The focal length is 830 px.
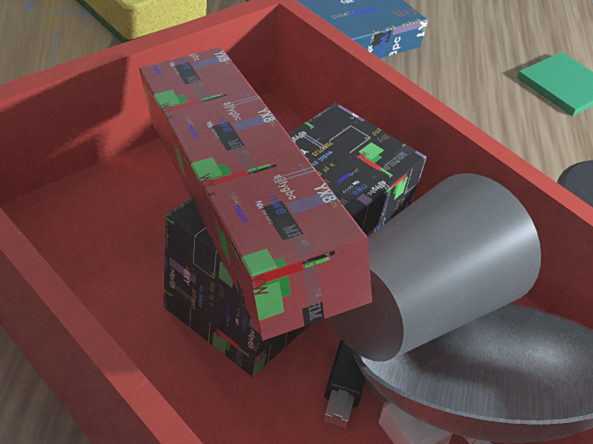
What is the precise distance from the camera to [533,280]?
40.2 centimetres

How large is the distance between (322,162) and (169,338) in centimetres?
12.2

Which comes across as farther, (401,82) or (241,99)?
(401,82)

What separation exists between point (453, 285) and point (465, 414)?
5.9 cm

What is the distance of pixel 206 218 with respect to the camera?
382mm

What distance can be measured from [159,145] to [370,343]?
232mm

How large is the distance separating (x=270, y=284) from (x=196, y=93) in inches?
5.93

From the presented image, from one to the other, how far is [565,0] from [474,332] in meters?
0.436

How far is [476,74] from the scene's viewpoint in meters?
0.651

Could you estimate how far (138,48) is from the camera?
0.489 meters

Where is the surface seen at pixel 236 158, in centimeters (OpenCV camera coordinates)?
(-2.8, -2.9, 37.6)

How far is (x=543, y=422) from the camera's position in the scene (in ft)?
1.079

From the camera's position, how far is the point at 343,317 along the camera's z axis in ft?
1.247

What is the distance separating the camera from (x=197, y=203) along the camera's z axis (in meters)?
0.398

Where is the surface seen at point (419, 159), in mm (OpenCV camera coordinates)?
(67, -34, 449)

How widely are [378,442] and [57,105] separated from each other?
255mm

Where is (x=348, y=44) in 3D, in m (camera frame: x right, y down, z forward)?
(0.033, -0.112, 0.520)

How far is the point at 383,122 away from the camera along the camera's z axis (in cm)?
51.7

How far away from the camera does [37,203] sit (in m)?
0.488
